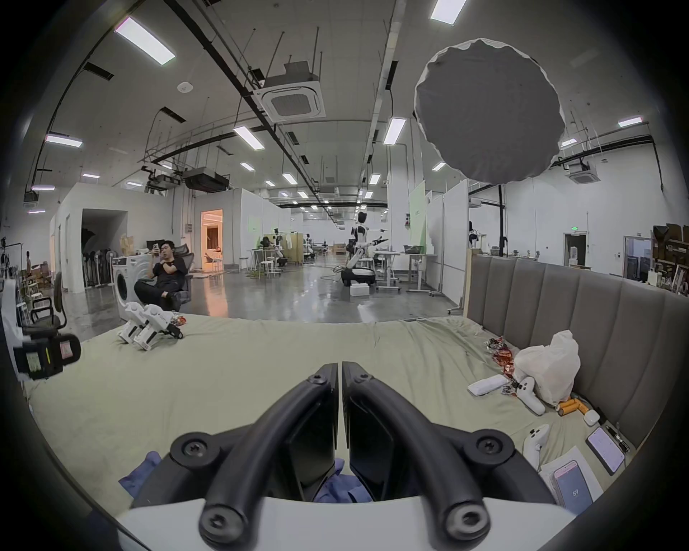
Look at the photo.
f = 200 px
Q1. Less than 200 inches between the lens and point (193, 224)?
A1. No

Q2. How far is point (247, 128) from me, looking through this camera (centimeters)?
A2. Close to 324.3 centimeters.

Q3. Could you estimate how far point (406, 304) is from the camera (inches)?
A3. 117.6 inches from the camera.

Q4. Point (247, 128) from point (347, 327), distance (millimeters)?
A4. About 4546 millimeters.

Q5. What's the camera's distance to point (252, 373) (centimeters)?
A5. Roughly 55.4 centimeters from the viewpoint.

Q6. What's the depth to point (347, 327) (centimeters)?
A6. About 95.9 centimeters.

